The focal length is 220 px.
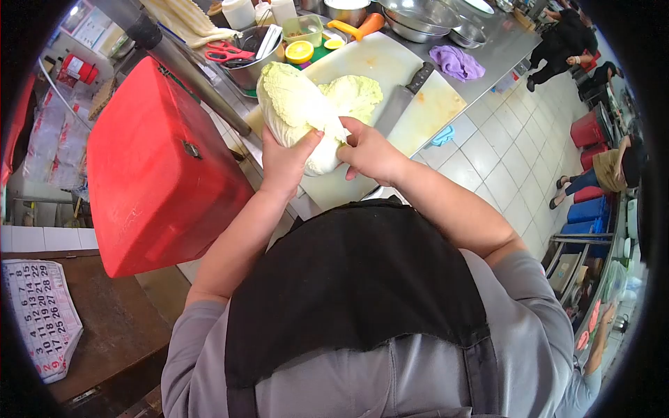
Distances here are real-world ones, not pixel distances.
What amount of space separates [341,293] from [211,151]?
0.647 metres

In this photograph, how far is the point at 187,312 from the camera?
0.216 meters

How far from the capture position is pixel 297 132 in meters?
0.296

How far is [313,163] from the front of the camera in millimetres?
326

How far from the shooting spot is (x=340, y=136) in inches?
12.32

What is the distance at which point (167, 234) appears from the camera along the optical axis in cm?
45.4

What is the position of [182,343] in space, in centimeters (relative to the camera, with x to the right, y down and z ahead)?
(-16.5, 14.8, 16.9)

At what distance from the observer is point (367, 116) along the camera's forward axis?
1.441 feet

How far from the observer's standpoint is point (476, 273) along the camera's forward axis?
0.164m

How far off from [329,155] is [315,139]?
0.040 meters

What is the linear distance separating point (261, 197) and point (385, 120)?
12.69 inches

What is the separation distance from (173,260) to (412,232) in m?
0.746

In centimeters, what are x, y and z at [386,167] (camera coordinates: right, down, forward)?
(8.3, -6.4, 28.4)

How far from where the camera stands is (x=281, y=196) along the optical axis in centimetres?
31.4

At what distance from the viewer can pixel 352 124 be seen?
0.325m

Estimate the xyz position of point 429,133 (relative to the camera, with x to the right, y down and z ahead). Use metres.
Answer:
(0.244, -0.193, 0.443)
